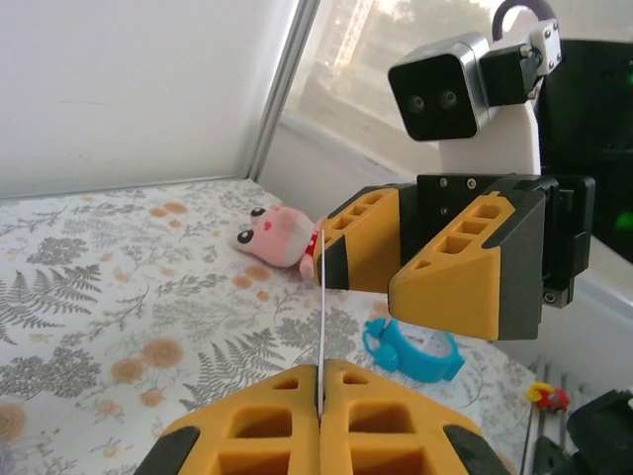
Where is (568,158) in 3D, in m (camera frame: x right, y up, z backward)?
(0.143, 0.044, -0.216)

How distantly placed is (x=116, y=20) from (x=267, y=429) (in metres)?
0.67

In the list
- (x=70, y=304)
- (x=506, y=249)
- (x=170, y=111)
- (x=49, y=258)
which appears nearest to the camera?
(x=506, y=249)

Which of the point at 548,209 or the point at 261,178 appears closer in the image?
the point at 548,209

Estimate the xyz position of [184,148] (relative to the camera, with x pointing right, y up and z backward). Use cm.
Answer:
(-26.6, 18.5, -80.7)

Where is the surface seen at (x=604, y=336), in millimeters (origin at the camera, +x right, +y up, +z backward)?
(508, -172, -669)

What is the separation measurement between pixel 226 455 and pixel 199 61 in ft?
2.54

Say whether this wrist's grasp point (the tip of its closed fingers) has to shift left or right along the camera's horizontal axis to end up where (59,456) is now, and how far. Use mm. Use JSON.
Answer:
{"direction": "left", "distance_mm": 196}

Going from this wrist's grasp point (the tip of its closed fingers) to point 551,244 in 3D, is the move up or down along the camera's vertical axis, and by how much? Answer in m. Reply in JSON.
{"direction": "up", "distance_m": 0.032}

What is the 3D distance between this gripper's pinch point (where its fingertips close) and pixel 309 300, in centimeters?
50.6

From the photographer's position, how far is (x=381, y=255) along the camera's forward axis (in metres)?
0.20

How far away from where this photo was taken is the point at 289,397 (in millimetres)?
73

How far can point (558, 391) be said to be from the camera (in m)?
0.57

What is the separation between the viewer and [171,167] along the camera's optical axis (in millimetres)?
808

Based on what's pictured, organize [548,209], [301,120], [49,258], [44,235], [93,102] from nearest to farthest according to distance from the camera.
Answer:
1. [548,209]
2. [49,258]
3. [44,235]
4. [93,102]
5. [301,120]

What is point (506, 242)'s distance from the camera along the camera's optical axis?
0.13 m

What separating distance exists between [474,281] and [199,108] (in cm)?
75.3

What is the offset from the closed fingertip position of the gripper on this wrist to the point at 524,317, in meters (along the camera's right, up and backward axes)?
(0.079, 0.005, -0.054)

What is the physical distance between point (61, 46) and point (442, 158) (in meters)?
0.57

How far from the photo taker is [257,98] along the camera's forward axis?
0.89m

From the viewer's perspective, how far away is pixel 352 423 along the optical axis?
0.07 metres

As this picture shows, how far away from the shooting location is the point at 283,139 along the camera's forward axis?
0.97 m

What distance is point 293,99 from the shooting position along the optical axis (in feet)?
3.05

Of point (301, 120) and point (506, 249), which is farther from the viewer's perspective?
point (301, 120)

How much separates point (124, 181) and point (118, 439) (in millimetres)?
535

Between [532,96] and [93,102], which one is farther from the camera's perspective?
[93,102]
